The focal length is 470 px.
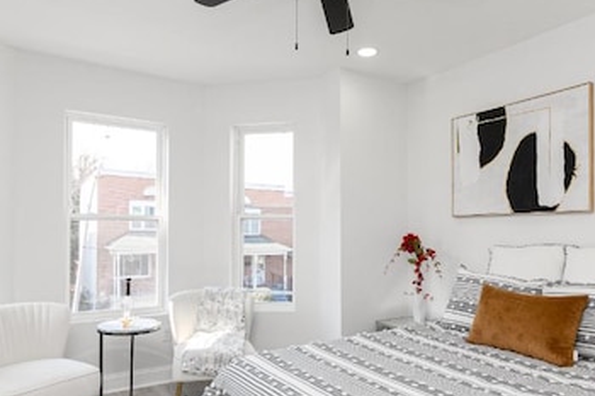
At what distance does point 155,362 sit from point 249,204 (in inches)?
63.4

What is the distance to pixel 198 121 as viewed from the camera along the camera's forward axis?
4.44 m

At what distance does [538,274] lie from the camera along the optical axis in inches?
110

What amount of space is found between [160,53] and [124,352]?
2.44 m

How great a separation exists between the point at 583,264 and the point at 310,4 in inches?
85.9

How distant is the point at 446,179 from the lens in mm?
3799

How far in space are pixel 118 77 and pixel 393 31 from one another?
2.33m

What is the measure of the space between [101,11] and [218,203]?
186 centimetres

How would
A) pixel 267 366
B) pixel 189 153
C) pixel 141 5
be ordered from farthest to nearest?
pixel 189 153 → pixel 141 5 → pixel 267 366

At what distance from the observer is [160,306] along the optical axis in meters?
4.17

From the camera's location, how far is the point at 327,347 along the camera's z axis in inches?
95.9

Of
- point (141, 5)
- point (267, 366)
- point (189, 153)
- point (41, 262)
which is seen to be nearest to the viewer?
point (267, 366)

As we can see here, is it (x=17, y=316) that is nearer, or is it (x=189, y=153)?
(x=17, y=316)

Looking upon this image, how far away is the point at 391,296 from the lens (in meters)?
3.98

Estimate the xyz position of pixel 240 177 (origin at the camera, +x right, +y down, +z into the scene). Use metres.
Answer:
(-0.51, -0.18, 4.40)

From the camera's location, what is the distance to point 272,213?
14.0ft

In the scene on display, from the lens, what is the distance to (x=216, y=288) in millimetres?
3960

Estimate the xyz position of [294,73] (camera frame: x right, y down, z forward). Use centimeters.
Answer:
(0, -105, 410)

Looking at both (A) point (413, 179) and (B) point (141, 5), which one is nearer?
(B) point (141, 5)

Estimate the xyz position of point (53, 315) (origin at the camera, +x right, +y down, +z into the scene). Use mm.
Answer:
(-1708, 839, 3364)

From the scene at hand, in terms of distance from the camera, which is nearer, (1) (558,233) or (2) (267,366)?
(2) (267,366)

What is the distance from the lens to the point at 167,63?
3.89 m

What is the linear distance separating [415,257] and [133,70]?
9.37 ft
